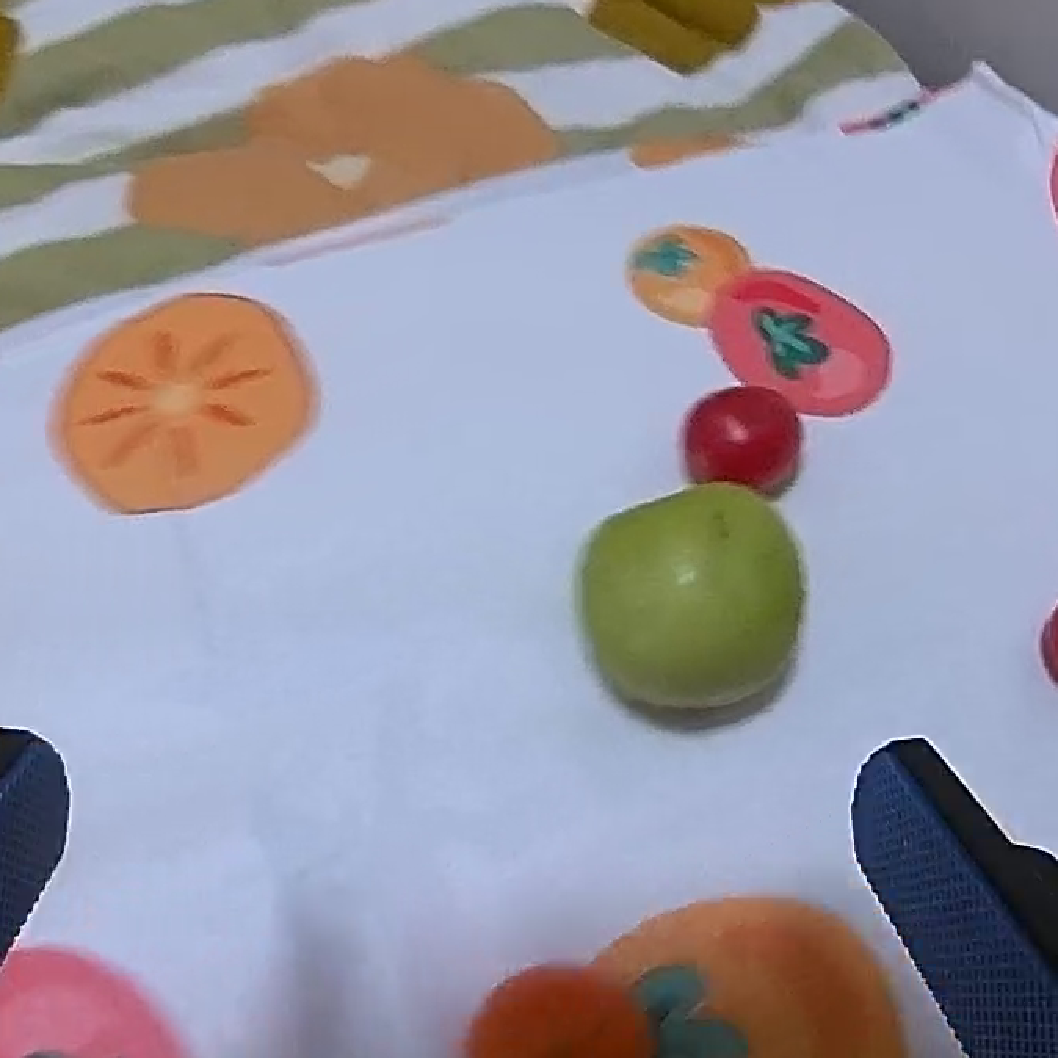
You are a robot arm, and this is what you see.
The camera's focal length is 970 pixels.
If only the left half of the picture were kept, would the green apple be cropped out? Yes.
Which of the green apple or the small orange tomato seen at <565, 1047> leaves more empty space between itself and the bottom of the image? The green apple.
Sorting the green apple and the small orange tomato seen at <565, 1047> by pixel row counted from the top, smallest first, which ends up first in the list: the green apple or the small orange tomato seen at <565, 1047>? The green apple.
